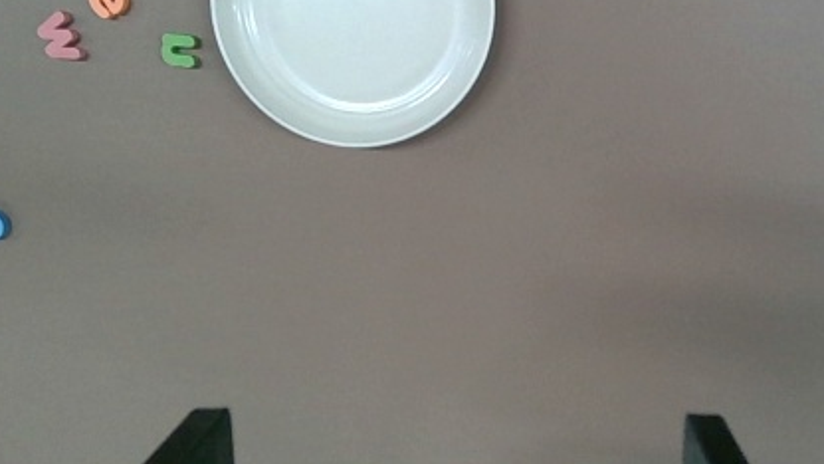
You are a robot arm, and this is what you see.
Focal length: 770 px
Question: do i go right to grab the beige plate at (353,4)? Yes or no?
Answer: No

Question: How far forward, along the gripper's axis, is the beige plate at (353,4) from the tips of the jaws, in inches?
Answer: 16.0

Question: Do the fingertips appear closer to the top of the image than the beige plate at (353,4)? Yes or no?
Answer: No

